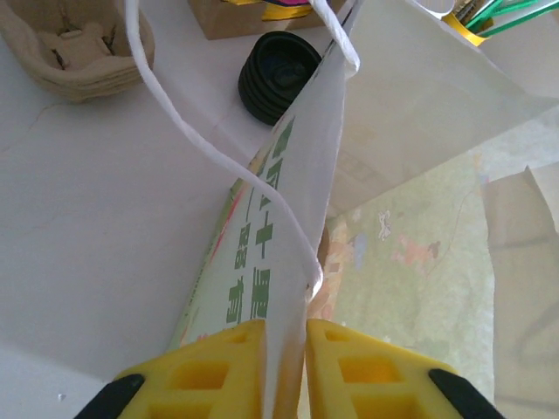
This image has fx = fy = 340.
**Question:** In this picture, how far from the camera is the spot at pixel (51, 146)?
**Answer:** 30.6 centimeters

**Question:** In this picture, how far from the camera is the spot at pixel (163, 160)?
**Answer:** 34.6 centimeters

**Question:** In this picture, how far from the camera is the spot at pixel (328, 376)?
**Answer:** 6.2 centimeters

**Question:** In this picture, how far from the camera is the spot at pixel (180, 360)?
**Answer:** 6.9 centimeters

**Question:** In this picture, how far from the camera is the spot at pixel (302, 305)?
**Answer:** 8.2 centimeters

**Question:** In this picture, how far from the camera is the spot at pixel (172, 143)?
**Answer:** 35.5 centimeters

